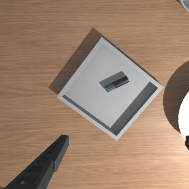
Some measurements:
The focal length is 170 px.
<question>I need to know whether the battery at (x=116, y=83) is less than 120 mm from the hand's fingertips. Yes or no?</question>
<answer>no</answer>
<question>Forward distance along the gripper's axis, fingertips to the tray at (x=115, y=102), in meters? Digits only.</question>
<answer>0.222</answer>
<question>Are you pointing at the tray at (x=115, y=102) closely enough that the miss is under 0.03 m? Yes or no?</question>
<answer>no</answer>
